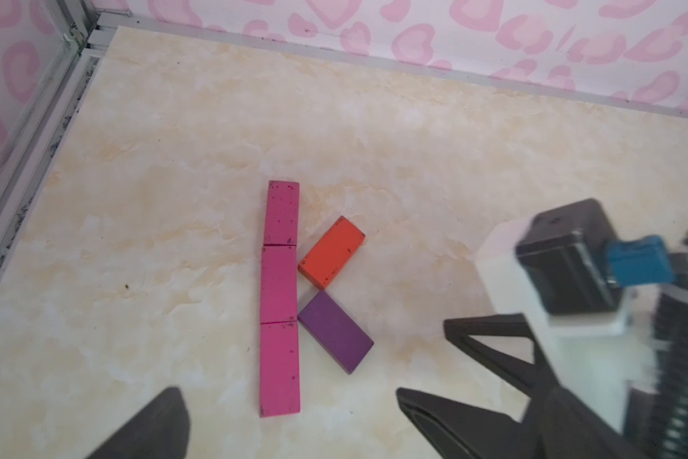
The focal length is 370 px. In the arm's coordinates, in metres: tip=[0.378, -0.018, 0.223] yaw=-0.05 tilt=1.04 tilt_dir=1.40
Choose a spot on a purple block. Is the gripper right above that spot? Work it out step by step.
Purple block: pixel (335, 333)
Going straight down, the gripper lands at: (303, 432)
Gap right in the picture ≈ 0.018 m
Gap up in the picture ≈ 0.064 m
Picture right, in the arm's axes = (cos(yaw), sin(yaw)) = (cos(-0.05), sin(-0.05)) = (0.999, -0.050)
Picture up, in the arm's axes = (-sin(yaw), cos(yaw)) = (0.050, 0.999)
Move = gap right × picture right + gap up × picture up = 0.018 × (0.999, -0.050) + 0.064 × (0.050, 0.999) = (0.021, 0.063) m
Goal = tip + move = (0.378, -0.018) + (0.021, 0.063) = (0.399, 0.045) m
Distance to move = √(0.021² + 0.063²) = 0.066 m
Lined up (within 0.02 m)? 0.066 ≥ 0.02, so no
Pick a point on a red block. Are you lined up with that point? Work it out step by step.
Red block: pixel (332, 251)
Going straight down, the gripper lands at: (303, 432)
Gap right in the picture ≈ 0.013 m
Gap up in the picture ≈ 0.129 m
Picture right, in the arm's axes = (cos(yaw), sin(yaw)) = (cos(-0.05), sin(-0.05)) = (0.999, -0.050)
Picture up, in the arm's axes = (-sin(yaw), cos(yaw)) = (0.050, 0.999)
Move = gap right × picture right + gap up × picture up = 0.013 × (0.999, -0.050) + 0.129 × (0.050, 0.999) = (0.019, 0.128) m
Goal = tip + move = (0.378, -0.018) + (0.019, 0.128) = (0.397, 0.110) m
Distance to move = √(0.019² + 0.128²) = 0.129 m
Lined up (within 0.02 m)? 0.129 ≥ 0.02, so no
